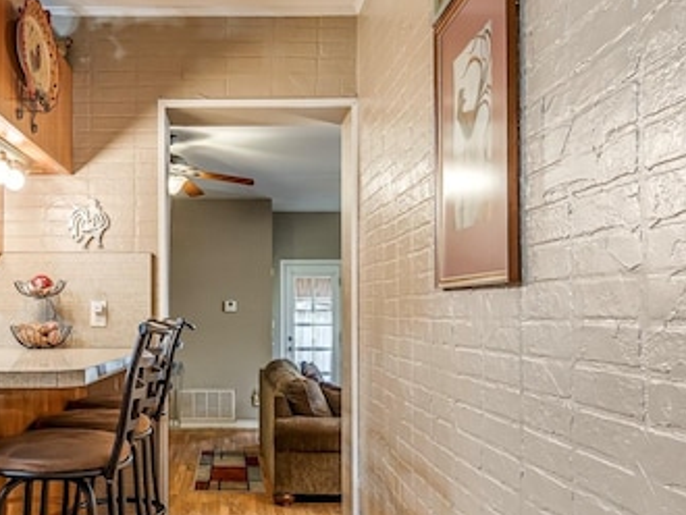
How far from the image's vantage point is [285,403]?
4234 millimetres

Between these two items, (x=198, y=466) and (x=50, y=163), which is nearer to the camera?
(x=50, y=163)

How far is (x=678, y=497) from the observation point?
94 centimetres

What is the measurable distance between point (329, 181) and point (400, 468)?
13.8 feet

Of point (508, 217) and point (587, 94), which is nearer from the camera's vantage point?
point (587, 94)

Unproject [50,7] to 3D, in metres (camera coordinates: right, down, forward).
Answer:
(-1.41, -1.21, 3.22)

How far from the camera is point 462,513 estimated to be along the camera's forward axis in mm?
1775

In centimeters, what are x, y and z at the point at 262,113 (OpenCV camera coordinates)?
(-41, -71, 345)

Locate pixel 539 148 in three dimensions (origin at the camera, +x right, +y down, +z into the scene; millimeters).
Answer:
(362, -202, 1394)

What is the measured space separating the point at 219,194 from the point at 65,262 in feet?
12.6

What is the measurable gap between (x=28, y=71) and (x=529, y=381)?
203cm

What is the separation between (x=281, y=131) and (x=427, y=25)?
2.52m

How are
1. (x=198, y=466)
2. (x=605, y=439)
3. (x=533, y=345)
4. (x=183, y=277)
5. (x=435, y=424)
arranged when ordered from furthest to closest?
(x=183, y=277) > (x=198, y=466) > (x=435, y=424) > (x=533, y=345) > (x=605, y=439)

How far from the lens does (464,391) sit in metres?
1.78

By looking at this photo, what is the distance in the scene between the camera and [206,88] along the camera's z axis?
11.0ft

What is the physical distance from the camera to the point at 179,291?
6.96 metres

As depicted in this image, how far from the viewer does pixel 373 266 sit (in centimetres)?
302

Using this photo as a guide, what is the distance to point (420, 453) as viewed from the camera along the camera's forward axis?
2194 mm

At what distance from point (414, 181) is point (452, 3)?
60 cm

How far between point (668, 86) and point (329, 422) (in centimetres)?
338

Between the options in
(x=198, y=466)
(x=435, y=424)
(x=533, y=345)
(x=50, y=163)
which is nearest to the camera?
(x=533, y=345)

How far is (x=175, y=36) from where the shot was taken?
3.36 m

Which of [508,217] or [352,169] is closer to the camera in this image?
[508,217]
